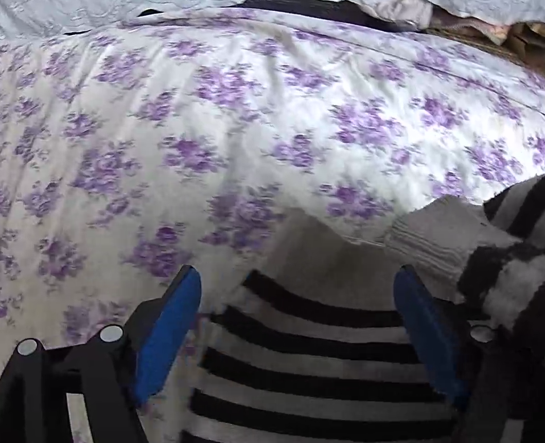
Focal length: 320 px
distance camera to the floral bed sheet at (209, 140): 296 mm
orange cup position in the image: can't see any orange cup
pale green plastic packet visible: no
